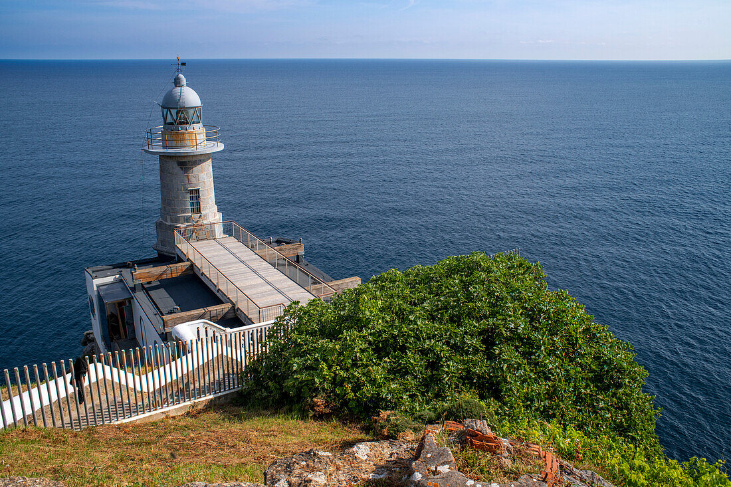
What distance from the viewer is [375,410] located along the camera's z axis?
14.3m

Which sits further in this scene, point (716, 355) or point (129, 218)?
point (129, 218)

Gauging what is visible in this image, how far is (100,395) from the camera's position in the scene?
14906 millimetres

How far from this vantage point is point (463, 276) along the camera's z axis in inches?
718

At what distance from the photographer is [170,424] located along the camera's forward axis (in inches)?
603

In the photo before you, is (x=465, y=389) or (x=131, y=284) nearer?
(x=465, y=389)

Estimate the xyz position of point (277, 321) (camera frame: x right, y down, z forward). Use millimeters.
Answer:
(-3001, 2673, 17656)

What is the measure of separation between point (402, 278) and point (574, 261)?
145ft

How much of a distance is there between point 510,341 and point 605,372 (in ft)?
11.2

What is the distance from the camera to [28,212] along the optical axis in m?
69.2

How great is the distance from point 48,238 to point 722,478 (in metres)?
68.4

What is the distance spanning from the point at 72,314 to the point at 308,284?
3151cm

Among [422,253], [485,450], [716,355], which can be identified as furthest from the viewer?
[422,253]

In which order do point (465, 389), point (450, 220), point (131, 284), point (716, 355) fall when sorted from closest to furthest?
point (465, 389) < point (131, 284) < point (716, 355) < point (450, 220)

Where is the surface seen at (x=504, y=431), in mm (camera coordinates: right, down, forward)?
(3191, 4331, 11930)

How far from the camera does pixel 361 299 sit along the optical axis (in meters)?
16.3

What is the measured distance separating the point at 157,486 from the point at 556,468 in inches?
301

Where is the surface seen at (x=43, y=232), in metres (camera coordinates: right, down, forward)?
(-39.31, -1.38, 63.25)

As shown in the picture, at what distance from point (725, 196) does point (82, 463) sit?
91.3 meters

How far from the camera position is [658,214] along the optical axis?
71.0 metres

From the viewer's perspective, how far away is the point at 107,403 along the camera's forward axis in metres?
15.1

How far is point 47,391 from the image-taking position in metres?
14.5

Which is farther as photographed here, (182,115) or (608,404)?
(182,115)
